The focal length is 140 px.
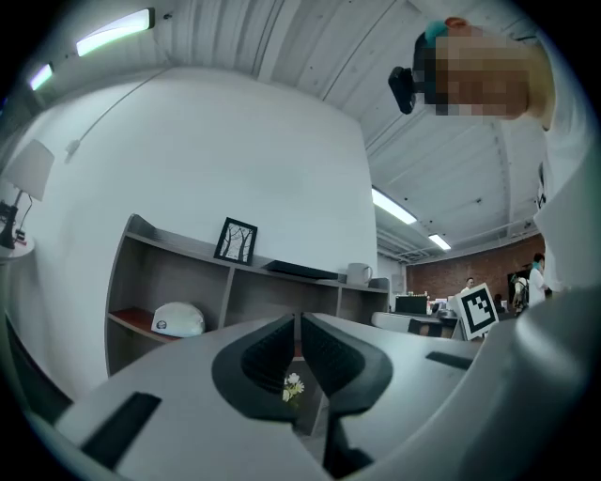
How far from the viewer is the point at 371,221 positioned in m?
0.78

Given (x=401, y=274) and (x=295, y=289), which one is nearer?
(x=295, y=289)

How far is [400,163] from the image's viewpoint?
1.62 metres

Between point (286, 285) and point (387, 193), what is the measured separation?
2539 millimetres

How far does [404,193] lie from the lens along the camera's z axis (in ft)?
6.94

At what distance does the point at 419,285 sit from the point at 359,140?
5.13 m

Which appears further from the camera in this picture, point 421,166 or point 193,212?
point 421,166

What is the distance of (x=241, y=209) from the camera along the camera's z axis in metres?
0.50

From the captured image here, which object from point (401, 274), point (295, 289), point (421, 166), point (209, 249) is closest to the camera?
point (209, 249)

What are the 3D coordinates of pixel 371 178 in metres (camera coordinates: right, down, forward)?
(1.097, -0.958, 2.009)

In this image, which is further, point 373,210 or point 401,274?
point 401,274

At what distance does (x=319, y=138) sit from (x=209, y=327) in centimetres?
113.4

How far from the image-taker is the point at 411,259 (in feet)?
13.69

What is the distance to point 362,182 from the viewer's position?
0.85 meters

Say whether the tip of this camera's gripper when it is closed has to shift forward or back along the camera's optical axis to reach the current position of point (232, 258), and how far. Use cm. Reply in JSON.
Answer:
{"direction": "forward", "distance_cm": 29.0}

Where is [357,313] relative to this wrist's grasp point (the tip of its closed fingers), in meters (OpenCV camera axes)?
(0.239, 0.276, 0.456)

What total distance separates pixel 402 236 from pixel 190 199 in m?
4.32

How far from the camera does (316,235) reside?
1.962 feet

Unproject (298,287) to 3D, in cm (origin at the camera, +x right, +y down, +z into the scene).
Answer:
(-1.3, 17.6, 49.7)

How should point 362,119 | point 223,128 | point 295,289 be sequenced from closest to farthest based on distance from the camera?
point 295,289 < point 223,128 < point 362,119

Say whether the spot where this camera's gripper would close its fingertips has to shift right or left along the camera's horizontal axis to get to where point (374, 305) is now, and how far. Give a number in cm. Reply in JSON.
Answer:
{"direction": "right", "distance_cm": 30.2}

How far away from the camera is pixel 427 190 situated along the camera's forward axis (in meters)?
1.87

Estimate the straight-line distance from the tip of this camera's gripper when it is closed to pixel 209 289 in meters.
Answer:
0.41

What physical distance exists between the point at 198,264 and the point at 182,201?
243mm

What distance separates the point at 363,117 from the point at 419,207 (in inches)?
82.87

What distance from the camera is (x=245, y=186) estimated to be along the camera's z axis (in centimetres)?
53.2

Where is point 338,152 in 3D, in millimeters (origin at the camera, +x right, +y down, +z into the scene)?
(248, -589, 857)
